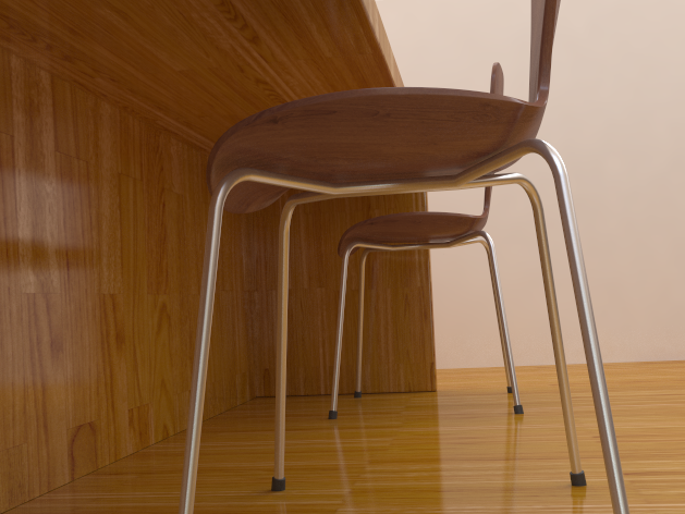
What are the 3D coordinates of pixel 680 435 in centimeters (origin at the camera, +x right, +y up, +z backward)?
(52, -27, -148)

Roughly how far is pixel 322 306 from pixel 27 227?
48.7 inches

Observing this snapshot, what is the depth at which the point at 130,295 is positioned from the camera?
61.8 inches

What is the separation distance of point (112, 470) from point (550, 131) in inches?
82.9

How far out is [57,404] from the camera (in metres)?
1.27

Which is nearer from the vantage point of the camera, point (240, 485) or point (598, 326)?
point (240, 485)

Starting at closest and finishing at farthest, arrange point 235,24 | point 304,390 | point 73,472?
point 235,24
point 73,472
point 304,390

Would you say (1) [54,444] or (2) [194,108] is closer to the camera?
(1) [54,444]

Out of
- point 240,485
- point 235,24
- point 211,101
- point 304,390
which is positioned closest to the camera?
point 235,24

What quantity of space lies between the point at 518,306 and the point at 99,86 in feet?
6.41

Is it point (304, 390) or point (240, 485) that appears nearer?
point (240, 485)

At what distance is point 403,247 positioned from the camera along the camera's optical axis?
6.79 feet

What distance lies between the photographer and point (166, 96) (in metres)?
1.49

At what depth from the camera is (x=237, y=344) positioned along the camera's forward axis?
7.41 feet

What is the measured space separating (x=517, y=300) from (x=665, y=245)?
1.58ft

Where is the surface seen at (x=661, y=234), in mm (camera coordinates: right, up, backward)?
(991, 68, -3033)

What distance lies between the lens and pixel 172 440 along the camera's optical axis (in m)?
1.68

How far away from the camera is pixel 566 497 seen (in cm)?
107

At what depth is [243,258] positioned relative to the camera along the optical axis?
2361 mm

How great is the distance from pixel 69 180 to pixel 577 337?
2.07m

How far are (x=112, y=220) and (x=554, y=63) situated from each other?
1974 millimetres

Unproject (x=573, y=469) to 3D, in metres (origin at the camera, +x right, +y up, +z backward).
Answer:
(0.27, -0.25, -1.13)

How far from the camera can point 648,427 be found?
1.58 metres
